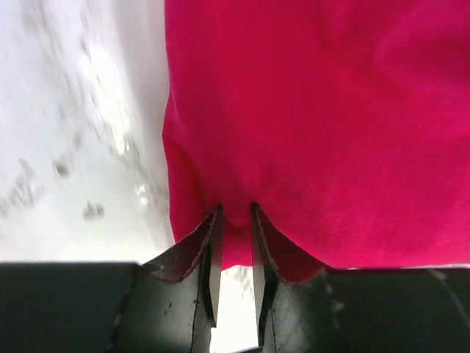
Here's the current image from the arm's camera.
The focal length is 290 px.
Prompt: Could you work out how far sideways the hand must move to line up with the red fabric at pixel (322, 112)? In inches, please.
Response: right: 1.6

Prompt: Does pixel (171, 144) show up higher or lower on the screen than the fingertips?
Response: higher

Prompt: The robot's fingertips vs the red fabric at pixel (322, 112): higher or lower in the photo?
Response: lower

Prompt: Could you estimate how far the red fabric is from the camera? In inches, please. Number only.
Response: 5.4

